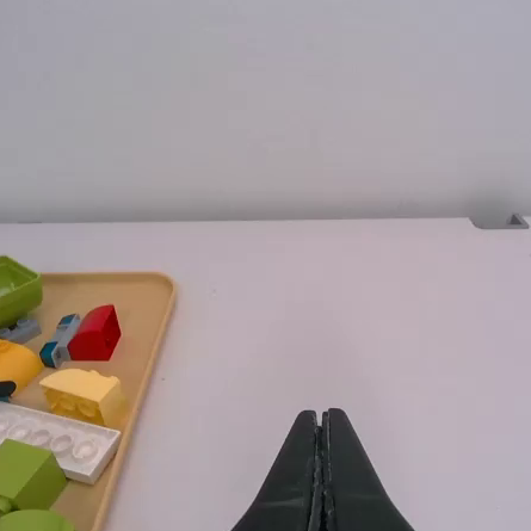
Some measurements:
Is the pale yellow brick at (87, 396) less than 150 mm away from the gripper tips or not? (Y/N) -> N
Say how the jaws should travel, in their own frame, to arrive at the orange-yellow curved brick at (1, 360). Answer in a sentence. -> You'd move 227 mm to the left, 136 mm down and 200 mm forward.
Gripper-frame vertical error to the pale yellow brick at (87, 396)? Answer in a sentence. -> The gripper's vertical error to the pale yellow brick at (87, 396), expressed in its own frame, is 131 mm down.
